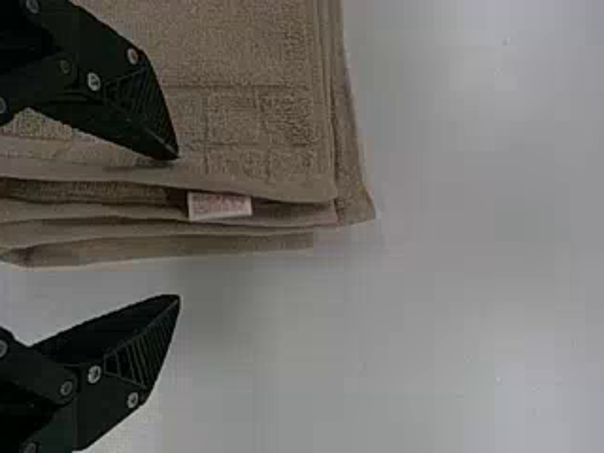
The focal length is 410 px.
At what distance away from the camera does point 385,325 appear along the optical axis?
0.21 m

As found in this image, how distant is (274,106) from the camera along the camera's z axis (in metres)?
0.21

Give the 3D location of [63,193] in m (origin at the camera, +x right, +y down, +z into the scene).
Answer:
(-0.103, -0.014, 0.182)

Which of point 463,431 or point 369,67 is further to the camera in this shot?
point 369,67

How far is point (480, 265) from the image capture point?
0.736 ft

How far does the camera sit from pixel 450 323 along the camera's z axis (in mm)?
215

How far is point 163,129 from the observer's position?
16.8cm

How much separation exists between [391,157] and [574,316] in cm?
13.8

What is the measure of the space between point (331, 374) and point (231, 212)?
94 millimetres

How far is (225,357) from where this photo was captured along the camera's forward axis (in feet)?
0.66

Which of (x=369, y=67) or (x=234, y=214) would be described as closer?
(x=234, y=214)

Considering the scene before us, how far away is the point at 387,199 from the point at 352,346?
0.08 metres

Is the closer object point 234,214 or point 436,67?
point 234,214

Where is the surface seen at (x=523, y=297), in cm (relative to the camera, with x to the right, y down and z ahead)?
(12.5, 4.0, 22.2)

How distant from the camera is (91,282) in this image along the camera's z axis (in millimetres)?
202

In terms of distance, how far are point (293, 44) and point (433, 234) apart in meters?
0.13

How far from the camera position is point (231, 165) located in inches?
7.92

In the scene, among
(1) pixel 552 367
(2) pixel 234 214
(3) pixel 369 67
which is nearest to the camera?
(2) pixel 234 214

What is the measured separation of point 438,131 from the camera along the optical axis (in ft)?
0.79

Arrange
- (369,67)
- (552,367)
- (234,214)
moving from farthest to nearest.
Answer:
(369,67), (552,367), (234,214)

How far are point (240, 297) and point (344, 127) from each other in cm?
10.6

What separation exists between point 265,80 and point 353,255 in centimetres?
10.4

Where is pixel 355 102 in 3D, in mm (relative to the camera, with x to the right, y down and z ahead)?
(32, -73, 239)
